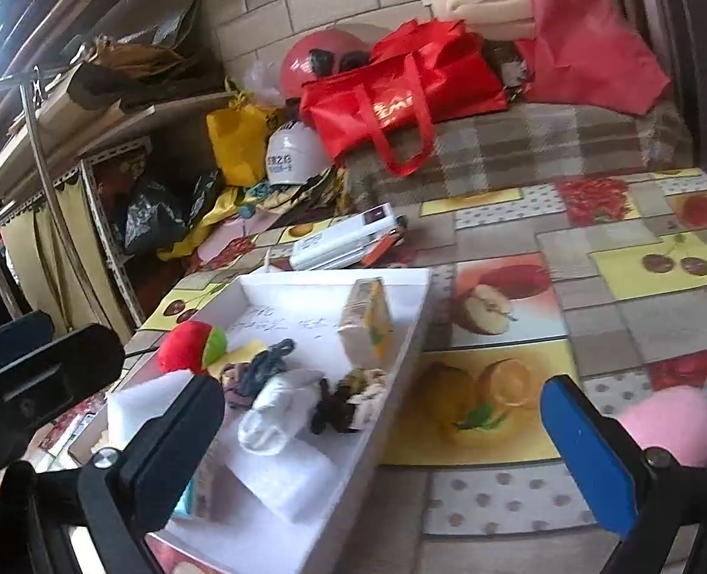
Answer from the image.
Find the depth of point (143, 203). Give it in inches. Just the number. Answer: 37.8
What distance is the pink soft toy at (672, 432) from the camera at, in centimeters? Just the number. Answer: 12.9
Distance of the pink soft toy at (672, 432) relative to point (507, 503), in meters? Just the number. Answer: 0.100
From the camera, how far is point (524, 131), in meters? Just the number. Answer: 0.611
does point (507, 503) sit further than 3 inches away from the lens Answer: yes
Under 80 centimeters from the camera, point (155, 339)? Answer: yes
